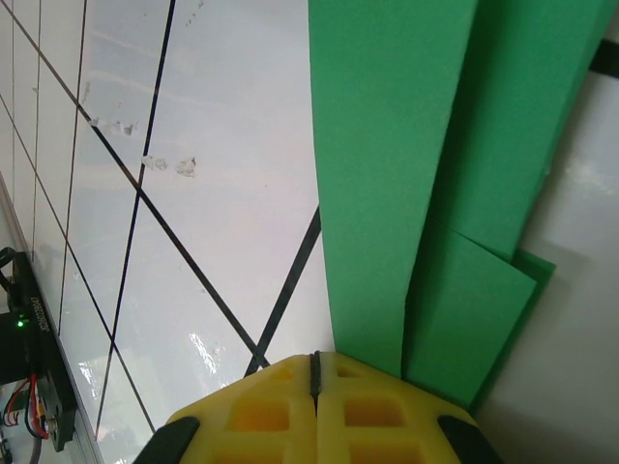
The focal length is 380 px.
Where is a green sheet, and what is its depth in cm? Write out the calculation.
Location: (532, 47)
Endpoints: (458, 88), (561, 130)
Apparent size = sqrt((561 - 458)**2 + (130 - 88)**2) = 111 px
Real size ~ 1.6 cm
Depth = focal length * real size / apparent size = 380 * 1.6 / 111 = 5.5 cm
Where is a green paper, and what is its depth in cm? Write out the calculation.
Location: (469, 297)
Endpoints: (409, 294), (503, 344)
Apparent size = sqrt((503 - 409)**2 + (344 - 294)**2) = 106 px
Real size ~ 1.8 cm
Depth = focal length * real size / apparent size = 380 * 1.8 / 106 = 6.5 cm
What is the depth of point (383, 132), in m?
0.071
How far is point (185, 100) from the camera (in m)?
0.136
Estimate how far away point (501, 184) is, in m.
0.060
